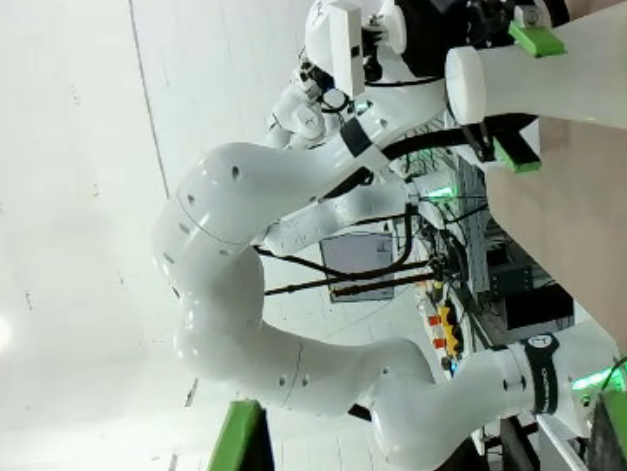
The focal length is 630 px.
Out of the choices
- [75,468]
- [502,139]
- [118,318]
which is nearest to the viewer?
[502,139]

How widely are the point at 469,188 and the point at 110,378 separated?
11.815 ft

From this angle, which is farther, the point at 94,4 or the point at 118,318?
the point at 118,318

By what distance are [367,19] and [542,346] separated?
58.7 centimetres

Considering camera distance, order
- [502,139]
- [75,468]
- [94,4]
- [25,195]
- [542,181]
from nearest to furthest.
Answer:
[502,139]
[542,181]
[75,468]
[94,4]
[25,195]

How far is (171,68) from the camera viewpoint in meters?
4.171

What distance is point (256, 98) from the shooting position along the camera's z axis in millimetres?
4284

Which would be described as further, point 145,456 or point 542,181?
point 145,456

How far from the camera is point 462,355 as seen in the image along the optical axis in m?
2.084

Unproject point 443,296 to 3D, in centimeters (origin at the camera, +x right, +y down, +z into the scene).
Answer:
(47.2, 22.2, 225.1)

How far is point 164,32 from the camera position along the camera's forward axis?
13.429 feet

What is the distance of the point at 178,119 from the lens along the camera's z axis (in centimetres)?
429.0

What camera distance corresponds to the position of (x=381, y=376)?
0.878 m

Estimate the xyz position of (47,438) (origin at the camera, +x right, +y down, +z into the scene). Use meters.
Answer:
(-1.875, 1.367, 3.954)

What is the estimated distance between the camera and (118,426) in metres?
4.028

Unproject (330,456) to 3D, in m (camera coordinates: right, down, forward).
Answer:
(0.079, 1.309, 3.597)

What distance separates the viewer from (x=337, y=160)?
0.674 meters

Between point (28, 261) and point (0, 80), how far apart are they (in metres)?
1.354

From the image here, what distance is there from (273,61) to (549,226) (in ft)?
12.192

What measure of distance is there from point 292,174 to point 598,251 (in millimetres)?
331

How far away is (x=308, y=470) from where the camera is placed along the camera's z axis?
11.528 ft

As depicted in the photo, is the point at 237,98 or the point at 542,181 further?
the point at 237,98

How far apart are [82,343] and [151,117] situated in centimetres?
185.6
